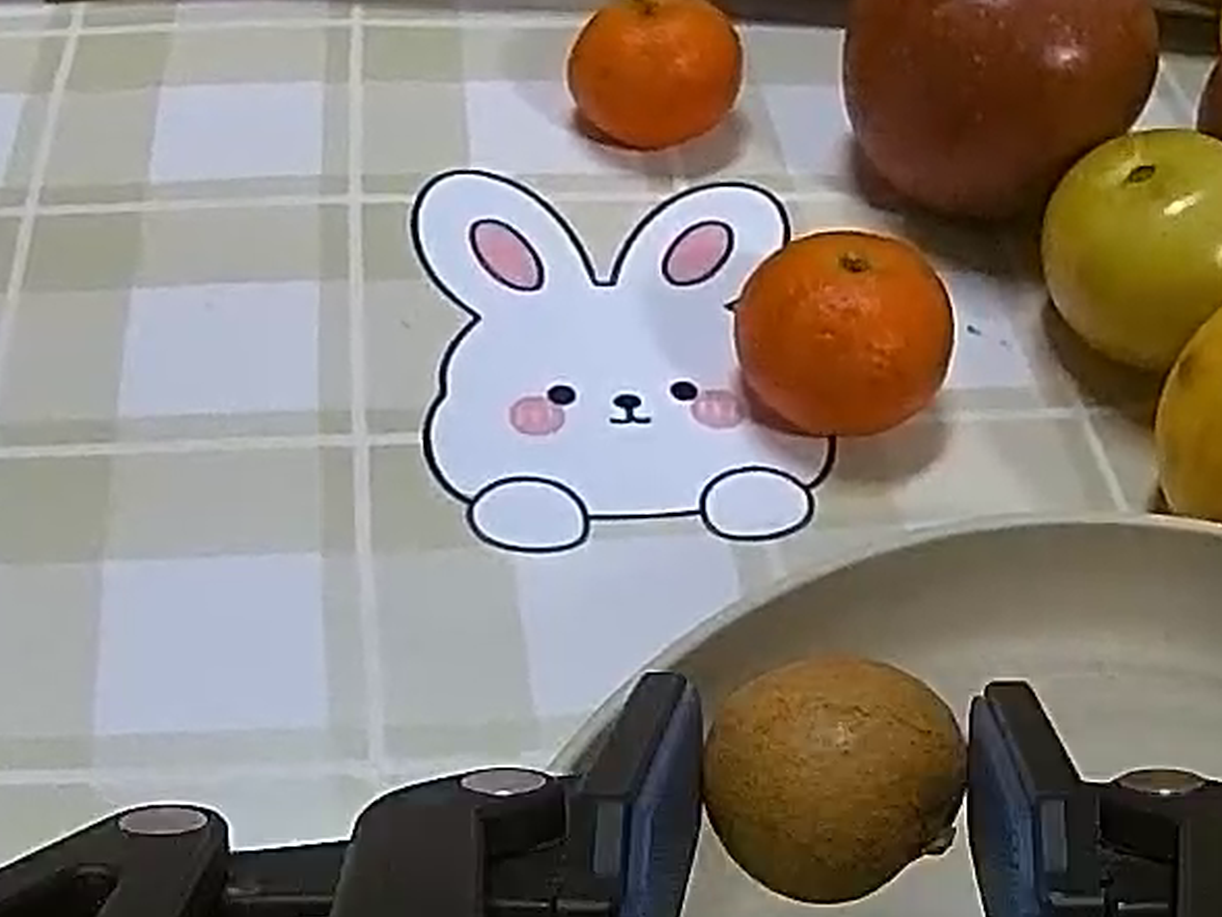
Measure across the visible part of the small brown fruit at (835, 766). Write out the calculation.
Real size ≈ 2.4 cm
Opposite edges: (835, 654), (835, 905)
Size in pixels = 905 − 654 = 251 px
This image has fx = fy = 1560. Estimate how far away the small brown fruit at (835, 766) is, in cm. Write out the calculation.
Depth = focal length × real size ÷ size in pixels = 1560 × 2.4 ÷ 251 = 14.9 cm
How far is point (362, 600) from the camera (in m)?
0.231
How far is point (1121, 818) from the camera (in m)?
0.112
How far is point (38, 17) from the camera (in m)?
0.315
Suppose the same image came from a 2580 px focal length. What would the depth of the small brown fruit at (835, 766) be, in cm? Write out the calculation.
Depth = focal length × real size ÷ size in pixels = 2580 × 2.4 ÷ 251 = 24.7 cm
